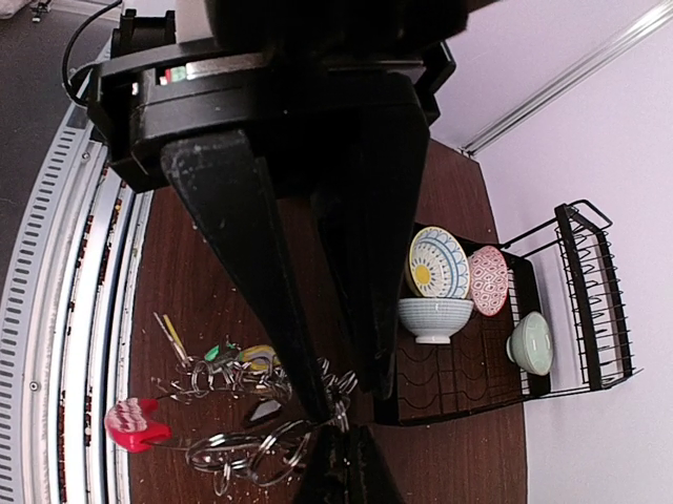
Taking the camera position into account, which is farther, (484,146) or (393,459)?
(484,146)

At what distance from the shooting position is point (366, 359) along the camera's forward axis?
0.089 m

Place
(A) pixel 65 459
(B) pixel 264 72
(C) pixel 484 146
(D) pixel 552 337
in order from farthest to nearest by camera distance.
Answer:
(C) pixel 484 146, (D) pixel 552 337, (A) pixel 65 459, (B) pixel 264 72

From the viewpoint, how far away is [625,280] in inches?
19.93

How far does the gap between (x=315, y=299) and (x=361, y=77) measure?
40.4 centimetres

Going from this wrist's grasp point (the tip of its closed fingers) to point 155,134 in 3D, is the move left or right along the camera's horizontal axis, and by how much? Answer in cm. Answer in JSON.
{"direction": "left", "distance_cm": 4.0}

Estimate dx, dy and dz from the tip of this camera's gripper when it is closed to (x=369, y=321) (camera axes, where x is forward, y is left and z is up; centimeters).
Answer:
(-0.6, -0.5, 3.7)

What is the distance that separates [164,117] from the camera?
2.54 inches

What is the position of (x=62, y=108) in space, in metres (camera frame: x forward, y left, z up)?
(0.349, 0.373, 0.187)

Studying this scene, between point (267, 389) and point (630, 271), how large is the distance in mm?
634

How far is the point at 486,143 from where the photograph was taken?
2.792ft

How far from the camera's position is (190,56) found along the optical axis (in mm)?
68

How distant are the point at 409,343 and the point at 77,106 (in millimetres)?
576

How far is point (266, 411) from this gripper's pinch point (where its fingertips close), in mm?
323

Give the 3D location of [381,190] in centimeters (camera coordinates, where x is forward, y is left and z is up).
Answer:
(8.0, -0.9, 1.3)

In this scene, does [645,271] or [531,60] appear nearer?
[645,271]

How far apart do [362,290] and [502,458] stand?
2.183 ft

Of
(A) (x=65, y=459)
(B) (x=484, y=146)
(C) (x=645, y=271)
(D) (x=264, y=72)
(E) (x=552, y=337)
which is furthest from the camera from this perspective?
(B) (x=484, y=146)

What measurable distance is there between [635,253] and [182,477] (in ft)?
2.518

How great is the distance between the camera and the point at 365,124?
7.6 centimetres

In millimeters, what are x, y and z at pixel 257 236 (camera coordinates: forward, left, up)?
(73, 18, 2)

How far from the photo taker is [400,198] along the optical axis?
0.081 meters

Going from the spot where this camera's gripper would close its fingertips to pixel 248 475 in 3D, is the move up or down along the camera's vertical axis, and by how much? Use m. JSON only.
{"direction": "down", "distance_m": 0.195}

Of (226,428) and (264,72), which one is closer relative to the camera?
(264,72)

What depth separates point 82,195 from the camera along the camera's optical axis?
1.113 ft

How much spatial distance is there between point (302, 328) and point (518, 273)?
72.1cm

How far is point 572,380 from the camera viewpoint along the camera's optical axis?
21.96 inches
